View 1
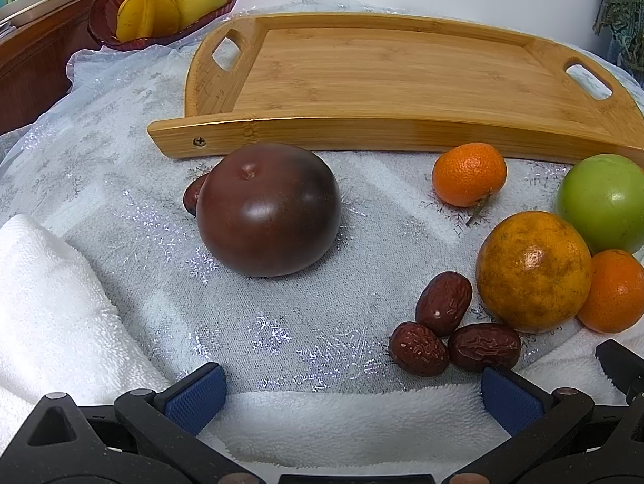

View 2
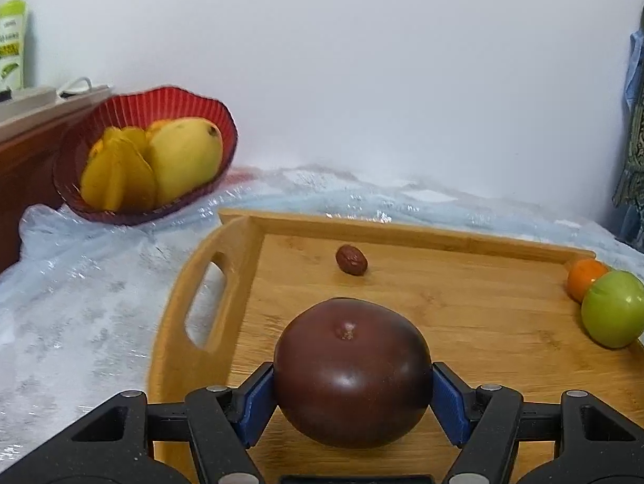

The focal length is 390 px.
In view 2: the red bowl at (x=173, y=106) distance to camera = 43 cm.
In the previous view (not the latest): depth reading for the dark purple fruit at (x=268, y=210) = 15 cm.
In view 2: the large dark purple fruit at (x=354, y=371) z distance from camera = 12 cm.
